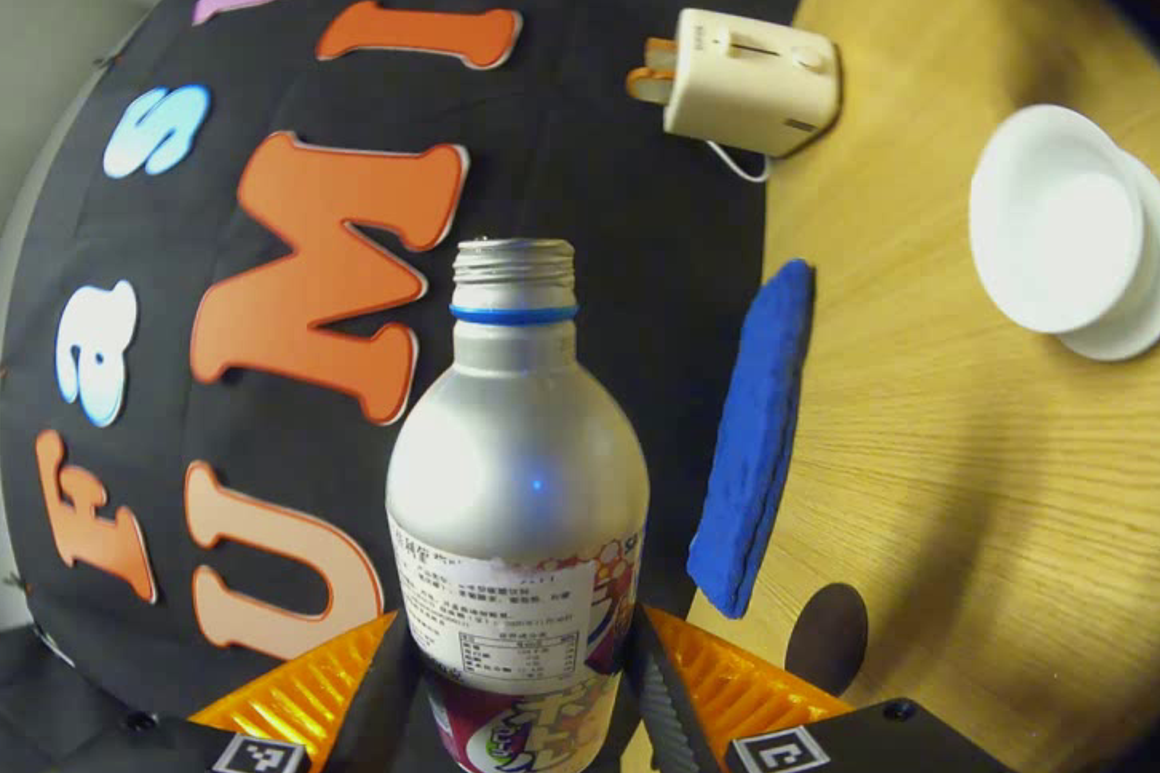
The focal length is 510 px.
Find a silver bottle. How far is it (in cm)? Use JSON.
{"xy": [515, 489], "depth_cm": 9.1}
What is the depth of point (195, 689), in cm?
55.4
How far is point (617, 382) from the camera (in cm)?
51.2
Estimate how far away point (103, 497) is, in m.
0.58
